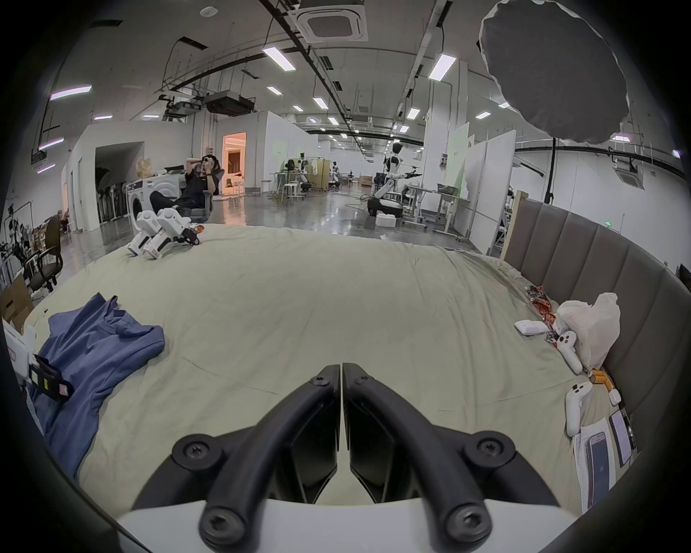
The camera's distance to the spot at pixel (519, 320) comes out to 422 millimetres.
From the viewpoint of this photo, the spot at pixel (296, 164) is 5650 millimetres away.
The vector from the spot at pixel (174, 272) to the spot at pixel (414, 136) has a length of 7389 millimetres.
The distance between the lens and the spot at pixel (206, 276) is 484 millimetres.
